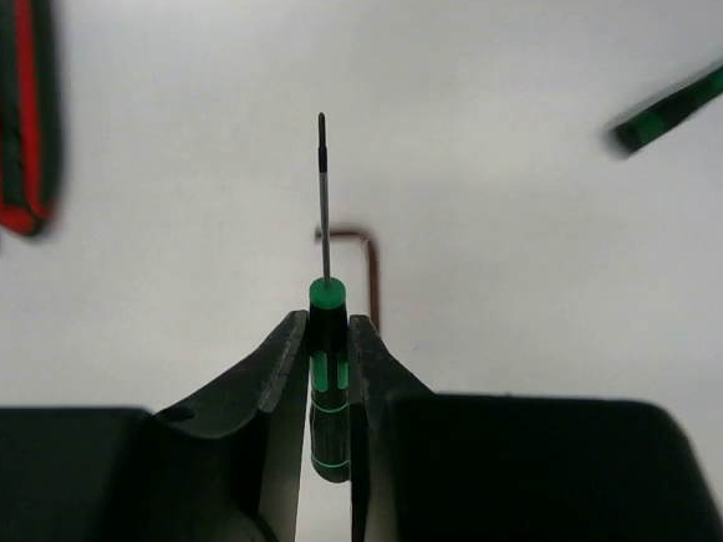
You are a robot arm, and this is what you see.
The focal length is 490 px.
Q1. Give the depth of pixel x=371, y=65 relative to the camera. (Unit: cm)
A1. 26

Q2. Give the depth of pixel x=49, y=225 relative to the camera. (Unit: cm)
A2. 27

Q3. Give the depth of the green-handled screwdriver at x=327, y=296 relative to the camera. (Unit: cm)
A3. 13

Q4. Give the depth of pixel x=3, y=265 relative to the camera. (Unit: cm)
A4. 27

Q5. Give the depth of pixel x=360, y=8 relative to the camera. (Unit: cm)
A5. 25

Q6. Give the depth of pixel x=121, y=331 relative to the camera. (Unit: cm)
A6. 29

